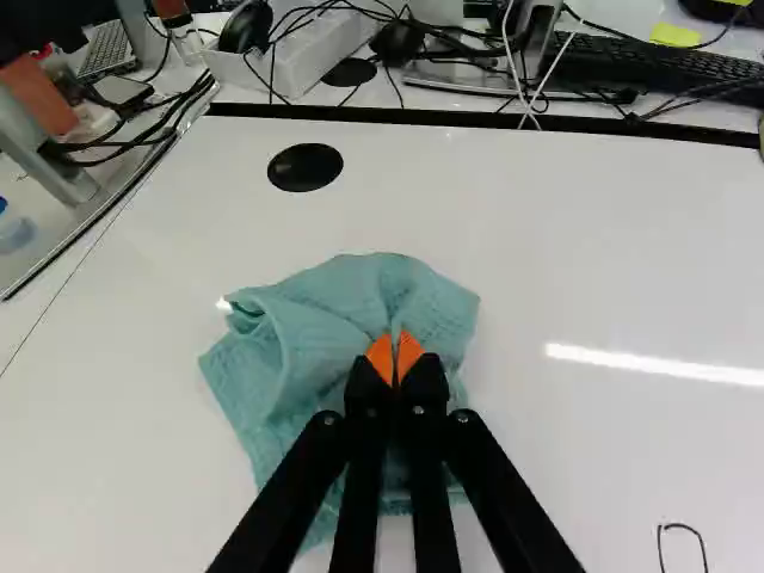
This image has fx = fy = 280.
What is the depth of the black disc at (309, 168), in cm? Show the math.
Actual size ≈ 8.8 cm
Edge pixels: (267, 168), (343, 168)
Apparent size = 343 − 267 = 76 px
Distance = focal length × actual size / apparent size = 280 × 8.8 / 76 = 32.4 cm
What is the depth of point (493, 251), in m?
0.26
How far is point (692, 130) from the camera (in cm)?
34.2
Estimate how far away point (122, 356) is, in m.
0.22
